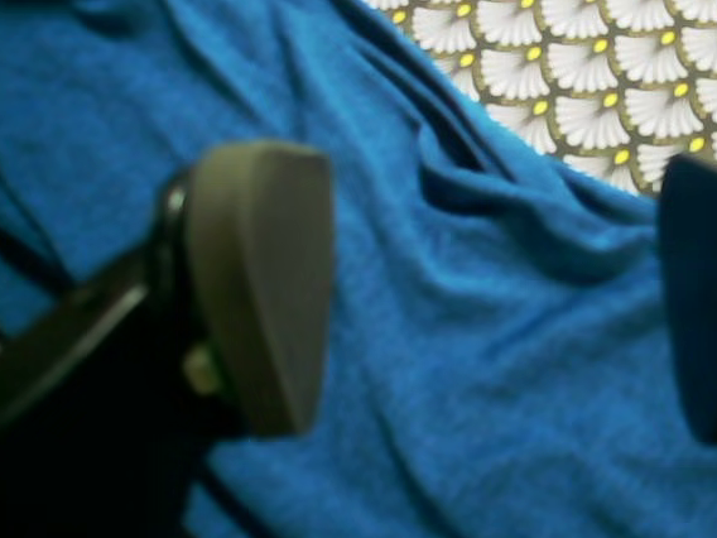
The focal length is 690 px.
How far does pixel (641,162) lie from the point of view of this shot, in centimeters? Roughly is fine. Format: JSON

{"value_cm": 24}

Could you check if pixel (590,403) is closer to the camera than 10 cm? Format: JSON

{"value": false}

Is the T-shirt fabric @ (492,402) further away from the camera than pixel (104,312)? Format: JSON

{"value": true}

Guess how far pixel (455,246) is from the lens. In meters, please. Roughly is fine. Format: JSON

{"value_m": 0.24}

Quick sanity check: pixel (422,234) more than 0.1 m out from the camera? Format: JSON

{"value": true}

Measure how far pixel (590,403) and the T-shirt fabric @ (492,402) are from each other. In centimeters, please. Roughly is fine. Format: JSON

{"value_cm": 3}

